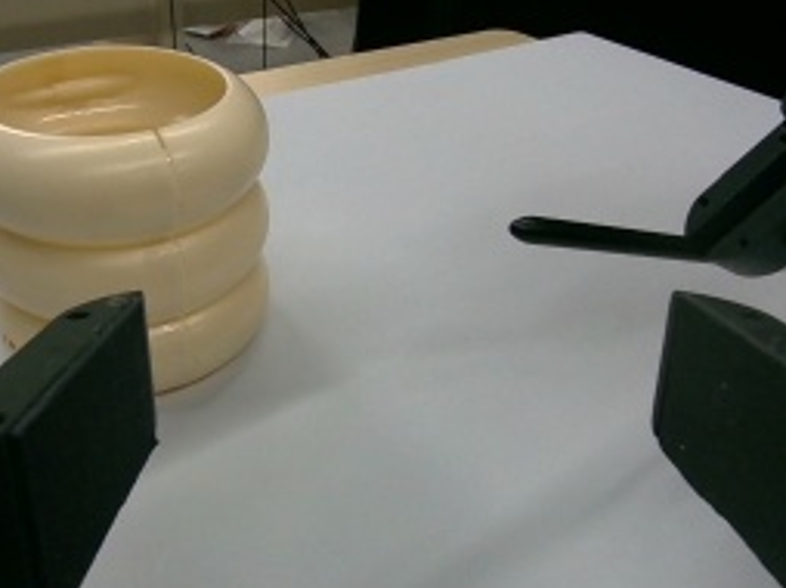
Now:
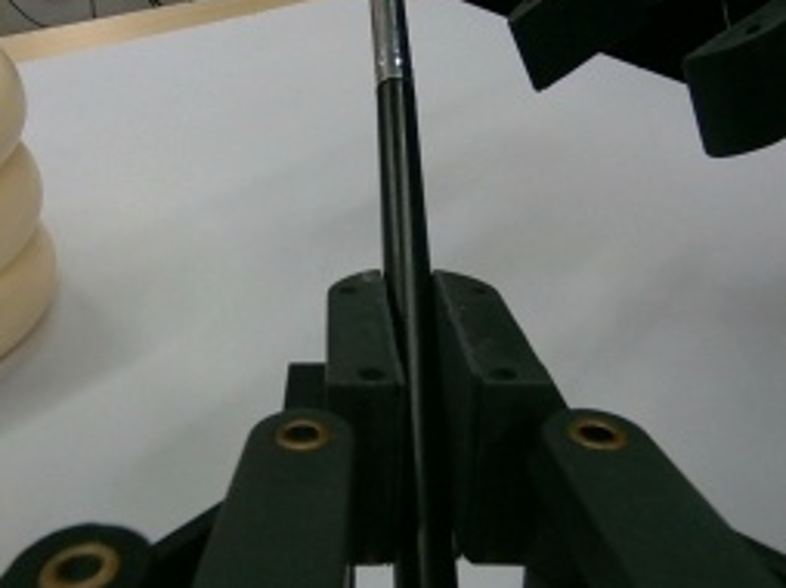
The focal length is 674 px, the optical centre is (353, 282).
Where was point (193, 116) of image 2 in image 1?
[381, 156]
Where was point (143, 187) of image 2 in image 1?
[338, 220]
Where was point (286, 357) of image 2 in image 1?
[479, 394]
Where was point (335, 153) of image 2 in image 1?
[520, 198]
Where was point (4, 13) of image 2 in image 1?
hidden
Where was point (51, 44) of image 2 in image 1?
[249, 88]
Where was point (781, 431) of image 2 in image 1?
out of view
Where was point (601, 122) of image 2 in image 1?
out of view
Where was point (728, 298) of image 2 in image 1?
out of view
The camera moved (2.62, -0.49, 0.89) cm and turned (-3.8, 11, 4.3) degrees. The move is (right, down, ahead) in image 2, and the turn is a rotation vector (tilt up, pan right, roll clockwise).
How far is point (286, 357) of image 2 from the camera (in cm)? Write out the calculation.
In image 1: (479, 394)
Lens distortion: small
Corrected for the turn = (479, 394) rotated by (3.8, -11, -4.3) degrees = (354, 342)
Disparity in x = 354 - 286 = 68 px
Pixels from centre = 354 - 353 = 1 px
Depth = (focal length · move right - pixels from centre · move ahead) / disparity = (674 · 2.62 - 1 · 0.89) / 68 = (1765.88 - 0.89) / 68 = 1764.99 / 68 = 26.0 cm
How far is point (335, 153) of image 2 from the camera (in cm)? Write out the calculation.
In image 1: (520, 198)
Lens distortion: small
Corrected for the turn = (520, 198) rotated by (3.8, -11, -4.3) degrees = (380, 148)
Disparity in x = 380 - 335 = 45 px
Pixels from centre = 380 - 353 = 27 px
Depth = (focal length · move right - pixels from centre · move ahead) / disparity = (674 · 2.62 - 27 · 0.89) / 45 = (1765.88 - 24.03) / 45 = 1741.85 / 45 = 38.7 cm
